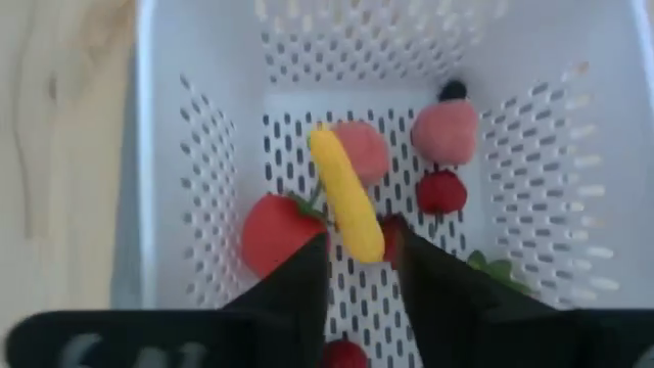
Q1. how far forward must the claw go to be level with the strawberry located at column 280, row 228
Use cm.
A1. 2.3 centimetres.

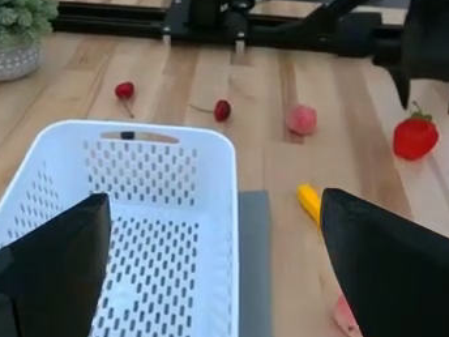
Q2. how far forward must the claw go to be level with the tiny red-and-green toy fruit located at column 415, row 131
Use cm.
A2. 30.3 centimetres.

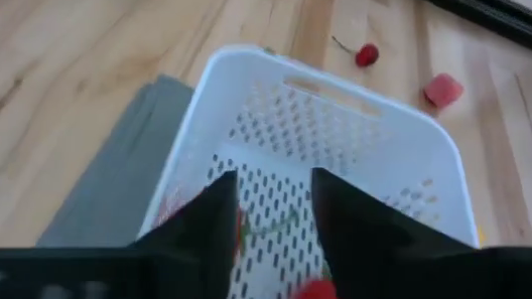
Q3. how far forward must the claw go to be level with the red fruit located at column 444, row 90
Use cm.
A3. 22.5 centimetres.

